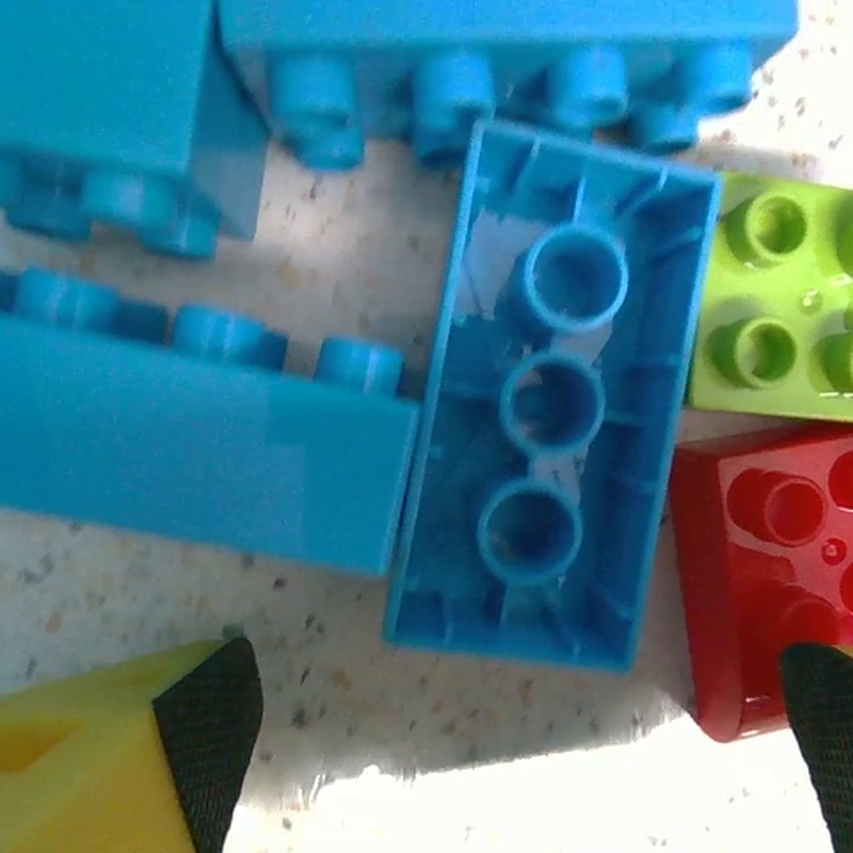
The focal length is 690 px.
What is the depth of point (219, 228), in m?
0.09
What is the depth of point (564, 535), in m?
0.09
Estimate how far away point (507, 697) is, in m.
0.11
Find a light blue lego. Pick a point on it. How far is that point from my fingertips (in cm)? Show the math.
Where the fingertips would meet: at (526, 679), depth ≈ 9.3 cm
Light blue lego: at (581, 240), depth ≈ 8.5 cm
Forward = object depth - fingertip depth = 8.5 - 9.3 = -0.8 cm
Right of the fingertips ≈ 0.7 cm
Down from the fingertips ≈ -5.7 cm
Distance = √(forward² + right² + down²) = √((-0.8)² + 0.7² + (-5.7)²) = 5.8 cm
